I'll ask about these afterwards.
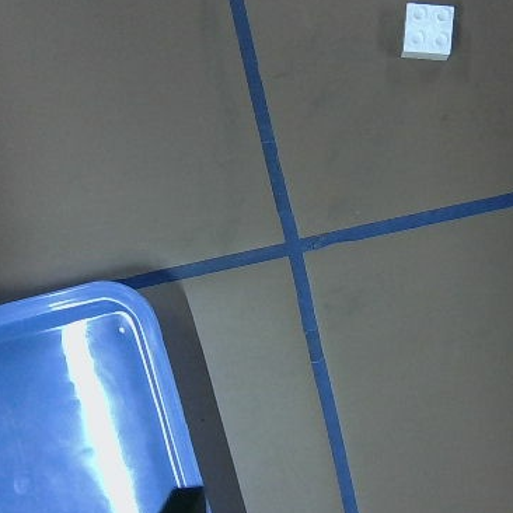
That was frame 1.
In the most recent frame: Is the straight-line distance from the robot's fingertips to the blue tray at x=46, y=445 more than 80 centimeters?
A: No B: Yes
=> A: No
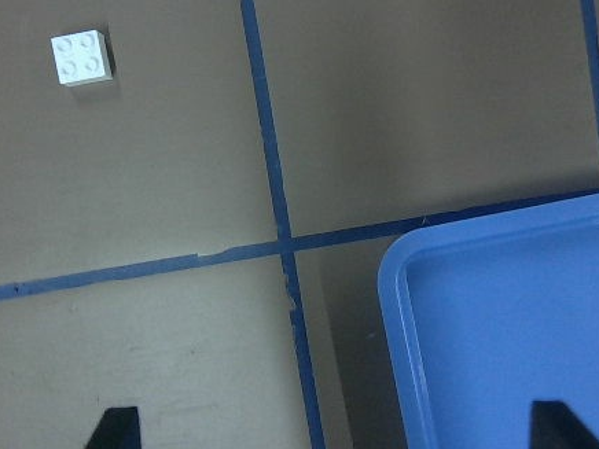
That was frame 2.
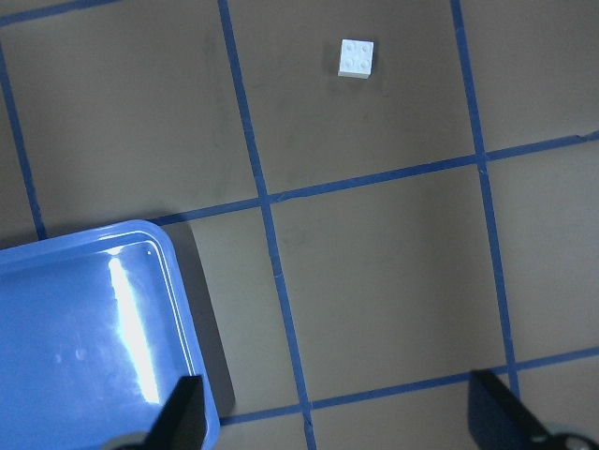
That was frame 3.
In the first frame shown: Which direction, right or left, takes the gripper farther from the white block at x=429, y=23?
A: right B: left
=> B: left
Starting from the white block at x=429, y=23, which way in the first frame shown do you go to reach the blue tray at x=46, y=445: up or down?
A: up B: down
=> B: down
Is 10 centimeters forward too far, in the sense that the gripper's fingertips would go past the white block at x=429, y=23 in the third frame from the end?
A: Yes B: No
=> B: No
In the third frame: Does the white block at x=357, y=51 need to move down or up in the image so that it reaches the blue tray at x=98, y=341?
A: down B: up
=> A: down
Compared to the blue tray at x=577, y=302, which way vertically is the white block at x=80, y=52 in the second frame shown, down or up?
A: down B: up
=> B: up
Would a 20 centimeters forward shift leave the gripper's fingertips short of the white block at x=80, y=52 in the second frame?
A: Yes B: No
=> A: Yes
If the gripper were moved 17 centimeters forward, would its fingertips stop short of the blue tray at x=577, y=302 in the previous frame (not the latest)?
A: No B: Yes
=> B: Yes
